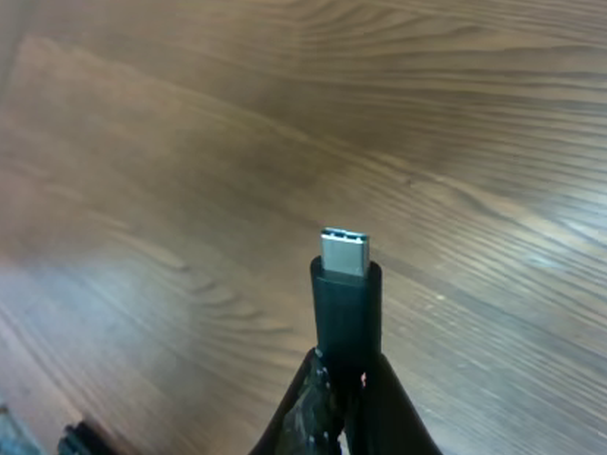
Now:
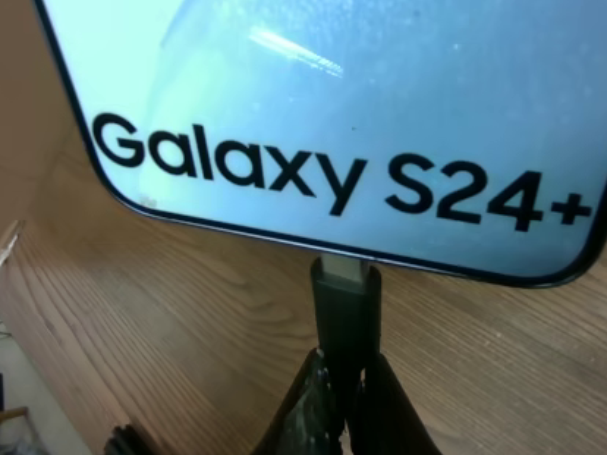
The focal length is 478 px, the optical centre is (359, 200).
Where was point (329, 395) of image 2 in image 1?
on the gripper
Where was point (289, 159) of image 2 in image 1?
moved
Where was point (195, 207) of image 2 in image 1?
moved
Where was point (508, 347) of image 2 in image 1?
[449, 308]
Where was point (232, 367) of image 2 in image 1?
[179, 354]
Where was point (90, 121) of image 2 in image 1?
moved
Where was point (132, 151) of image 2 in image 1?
moved
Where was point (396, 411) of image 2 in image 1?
on the gripper
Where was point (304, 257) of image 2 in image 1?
[239, 233]
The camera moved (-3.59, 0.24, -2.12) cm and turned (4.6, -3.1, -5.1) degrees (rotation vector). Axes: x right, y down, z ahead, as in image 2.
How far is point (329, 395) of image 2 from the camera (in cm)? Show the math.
Match in image 1: it moves with the camera, so can't triangulate
Depth by eye ≈ 7.2 cm
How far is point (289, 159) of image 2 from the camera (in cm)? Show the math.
Match in image 1: it moved, so can't triangulate
Depth by eye ≈ 6.2 cm
